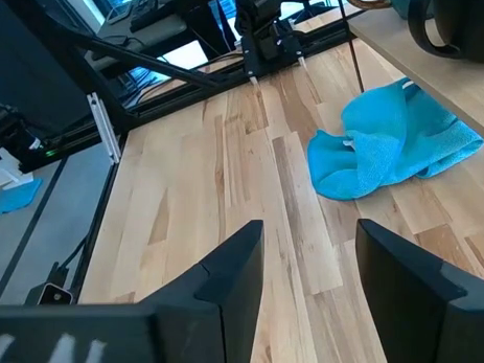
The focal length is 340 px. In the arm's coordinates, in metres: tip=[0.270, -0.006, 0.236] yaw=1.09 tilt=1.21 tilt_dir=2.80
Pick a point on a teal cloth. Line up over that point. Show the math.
Teal cloth: at (407, 139)
Going straight down, the gripper lands: below the picture
Offset right in the picture ~ 0.080 m
Offset up in the picture ~ 0.284 m
Picture right, in the arm's axes = (cos(yaw), sin(yaw)) = (cos(1.09), sin(1.09)) = (0.462, 0.887)
Picture up, in the arm's axes = (-sin(yaw), cos(yaw)) = (-0.887, 0.462)
Move = offset right * picture right + offset up * picture up = 0.080 * (0.462, 0.887) + 0.284 * (-0.887, 0.462) = (-0.215, 0.202) m
New position = tip + move = (0.270, -0.006) + (-0.215, 0.202) = (0.055, 0.196) m
Length of the move = sqrt((-0.215)**2 + 0.202**2) = 0.295 m
Lined up already (within 0.02 m)? 0.295 >= 0.02, so no
